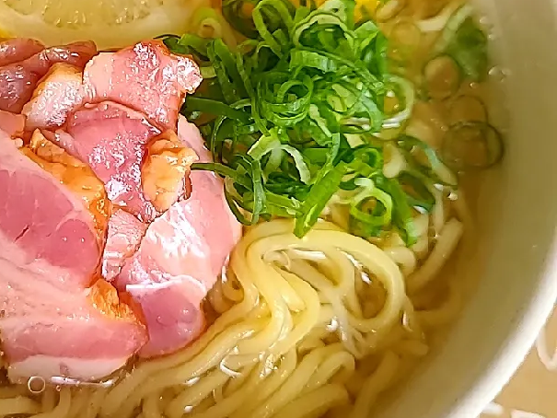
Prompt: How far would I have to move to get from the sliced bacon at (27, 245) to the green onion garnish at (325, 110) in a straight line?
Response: 6.1 cm

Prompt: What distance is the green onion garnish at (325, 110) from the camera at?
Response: 28.1 cm

